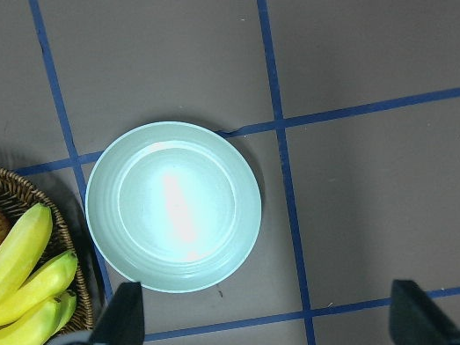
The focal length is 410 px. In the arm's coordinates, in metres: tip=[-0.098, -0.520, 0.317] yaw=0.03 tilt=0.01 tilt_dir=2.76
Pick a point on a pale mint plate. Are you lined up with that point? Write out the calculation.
Pale mint plate: at (173, 198)
Spot straight below the gripper: (254, 166)
Offset right in the image ≈ -0.093 m
Offset up in the image ≈ -0.035 m
Image right, in the arm's axes = (cos(yaw), sin(yaw)) = (cos(0.03), sin(0.03)) = (1.000, 0.030)
Image up, in the arm's axes = (-sin(yaw), cos(yaw)) = (-0.030, 1.000)
Move = offset right × image right + offset up × image up = -0.093 × (1.000, 0.030) + (-0.035) × (-0.030, 1.000) = (-0.092, -0.038) m
New position = tip + move = (-0.098, -0.520) + (-0.092, -0.038) = (-0.190, -0.558) m
Distance to move = √((-0.092)² + (-0.038)²) = 0.100 m
Lined up (within 0.02 m)? 0.100 ≥ 0.02, so no
